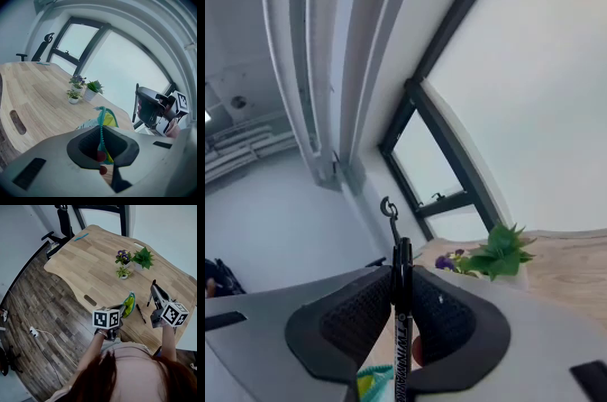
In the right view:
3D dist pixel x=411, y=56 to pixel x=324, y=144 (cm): 124
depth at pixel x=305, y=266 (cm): 223
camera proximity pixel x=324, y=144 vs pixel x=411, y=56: pixel x=411, y=56
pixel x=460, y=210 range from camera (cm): 130
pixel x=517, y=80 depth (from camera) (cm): 57
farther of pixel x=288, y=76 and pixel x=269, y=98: pixel x=269, y=98
